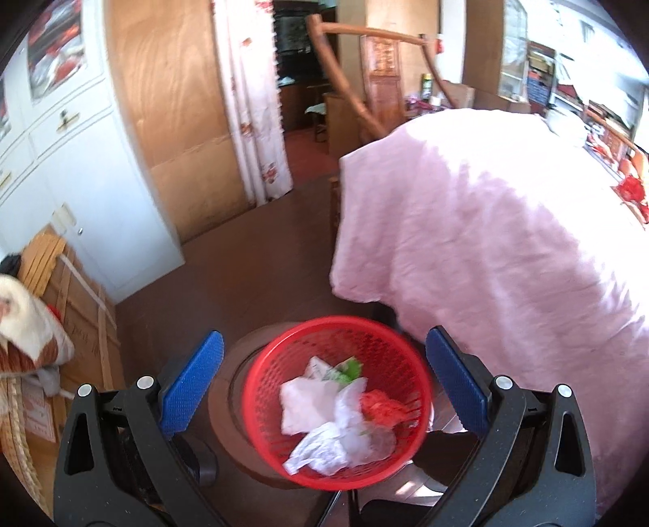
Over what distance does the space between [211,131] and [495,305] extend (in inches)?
58.91

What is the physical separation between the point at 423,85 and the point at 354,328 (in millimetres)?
2546

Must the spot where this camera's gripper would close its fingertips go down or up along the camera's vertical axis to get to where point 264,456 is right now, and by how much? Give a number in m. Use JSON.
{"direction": "down", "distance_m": 0.162}

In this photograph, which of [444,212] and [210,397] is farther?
[210,397]

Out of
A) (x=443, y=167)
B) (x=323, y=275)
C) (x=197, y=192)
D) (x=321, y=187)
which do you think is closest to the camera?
(x=443, y=167)

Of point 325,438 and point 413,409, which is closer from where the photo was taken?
point 325,438

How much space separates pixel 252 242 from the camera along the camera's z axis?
1290 mm

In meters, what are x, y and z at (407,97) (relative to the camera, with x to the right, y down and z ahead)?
(0.742, -1.470, 1.839)

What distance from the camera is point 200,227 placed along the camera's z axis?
1.477m

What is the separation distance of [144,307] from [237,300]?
20.30 inches

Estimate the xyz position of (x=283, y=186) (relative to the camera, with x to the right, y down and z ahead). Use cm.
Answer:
(-28.7, -50.4, 166.1)

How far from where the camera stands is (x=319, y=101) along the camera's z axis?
2729 millimetres

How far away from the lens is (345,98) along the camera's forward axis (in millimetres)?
542

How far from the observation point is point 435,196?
19.5 cm

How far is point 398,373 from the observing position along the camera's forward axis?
28.6 cm

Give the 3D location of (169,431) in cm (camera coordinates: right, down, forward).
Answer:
(-4.8, 5.3, 5.2)

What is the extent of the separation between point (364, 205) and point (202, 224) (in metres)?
1.468

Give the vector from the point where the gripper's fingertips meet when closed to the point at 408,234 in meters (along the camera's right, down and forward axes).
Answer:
(0.081, -0.059, 0.101)

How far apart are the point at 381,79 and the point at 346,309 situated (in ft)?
2.878

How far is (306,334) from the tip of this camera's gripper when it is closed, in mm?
181

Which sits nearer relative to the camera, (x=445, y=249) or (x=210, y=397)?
(x=445, y=249)

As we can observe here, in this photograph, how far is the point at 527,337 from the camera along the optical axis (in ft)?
0.501

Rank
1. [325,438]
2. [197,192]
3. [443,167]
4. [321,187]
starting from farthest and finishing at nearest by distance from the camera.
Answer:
[321,187]
[197,192]
[325,438]
[443,167]

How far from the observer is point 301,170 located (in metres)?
1.978

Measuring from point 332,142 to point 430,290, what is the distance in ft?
7.434

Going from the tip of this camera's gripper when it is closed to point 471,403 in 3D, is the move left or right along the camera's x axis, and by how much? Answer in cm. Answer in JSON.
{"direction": "right", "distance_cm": 4.9}

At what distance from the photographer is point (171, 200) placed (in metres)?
1.255
